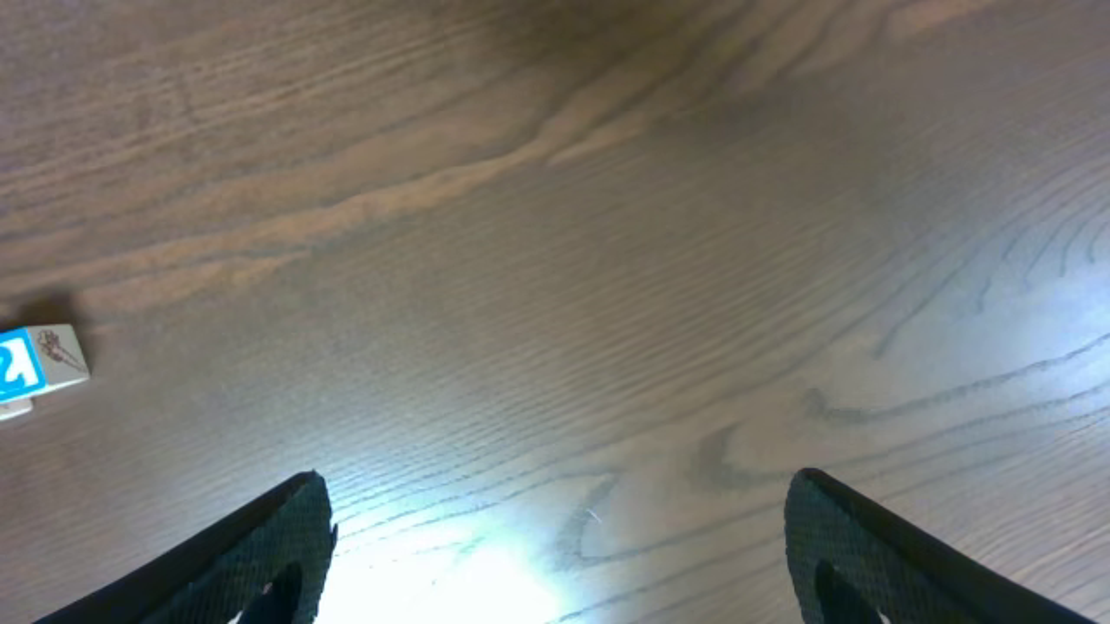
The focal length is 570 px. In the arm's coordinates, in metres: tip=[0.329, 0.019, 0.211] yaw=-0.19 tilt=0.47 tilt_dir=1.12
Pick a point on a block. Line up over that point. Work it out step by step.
Block: at (44, 366)
Spot straight below the gripper: (499, 379)
Error right in the picture ≈ -0.212 m
Error up in the picture ≈ 0.009 m
Picture right, in the arm's axes = (cos(yaw), sin(yaw)) = (cos(-0.19), sin(-0.19)) = (0.982, -0.189)
Picture up, in the arm's axes = (-sin(yaw), cos(yaw)) = (0.189, 0.982)
Move = error right × picture right + error up × picture up = -0.212 × (0.982, -0.189) + 0.009 × (0.189, 0.982) = (-0.206, 0.049) m
New position = tip + move = (0.329, 0.019) + (-0.206, 0.049) = (0.123, 0.068) m
Distance to move = √((-0.206)² + 0.049²) = 0.212 m
Lined up before moving (within 0.02 m)? 0.212 ≥ 0.02, so no
